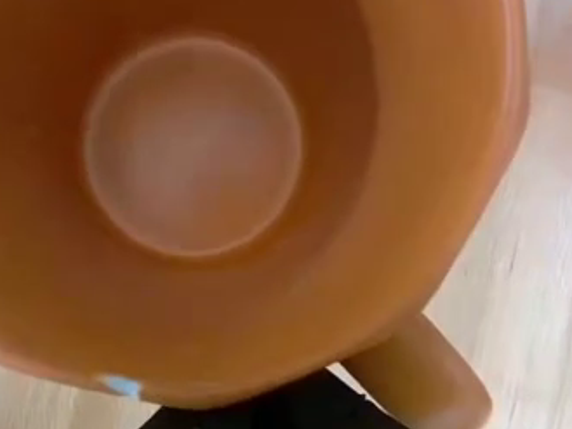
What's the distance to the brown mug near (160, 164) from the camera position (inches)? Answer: 5.8 inches
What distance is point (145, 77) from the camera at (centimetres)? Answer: 14.7 centimetres
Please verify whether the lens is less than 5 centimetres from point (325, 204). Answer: no
